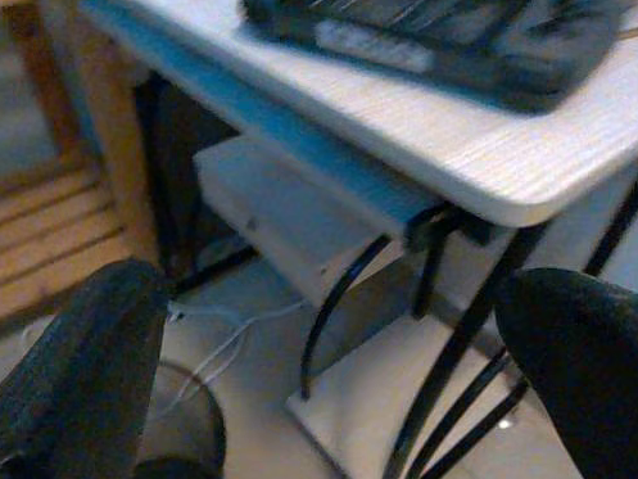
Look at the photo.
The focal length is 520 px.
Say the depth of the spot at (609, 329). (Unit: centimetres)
It's about 7.4 centimetres away.

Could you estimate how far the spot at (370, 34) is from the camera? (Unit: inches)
About 10.8 inches.

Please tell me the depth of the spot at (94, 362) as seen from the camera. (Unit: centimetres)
Somewhere near 6.7 centimetres.

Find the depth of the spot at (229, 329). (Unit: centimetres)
The depth is 100.3 centimetres.

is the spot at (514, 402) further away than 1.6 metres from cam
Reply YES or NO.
NO

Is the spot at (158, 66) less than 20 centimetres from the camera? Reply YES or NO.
NO

